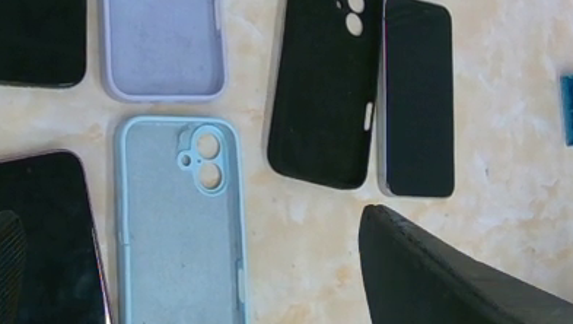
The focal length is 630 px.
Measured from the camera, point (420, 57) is 48.0 cm away.
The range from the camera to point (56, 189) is 30.7 cm.
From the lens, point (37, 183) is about 30.2 cm away.
